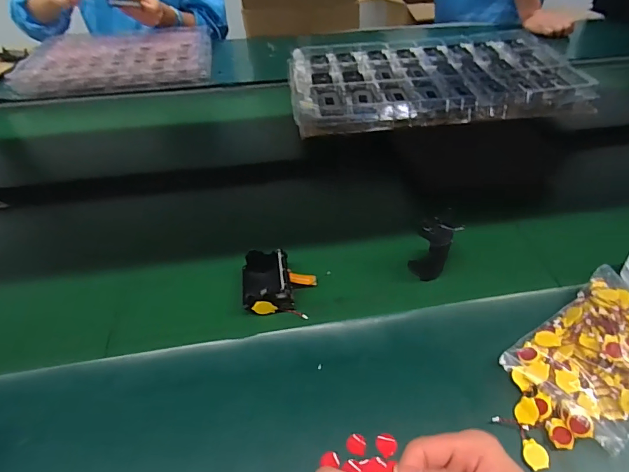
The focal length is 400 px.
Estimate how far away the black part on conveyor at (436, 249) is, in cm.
47.0
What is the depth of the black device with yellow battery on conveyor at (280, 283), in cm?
45.0
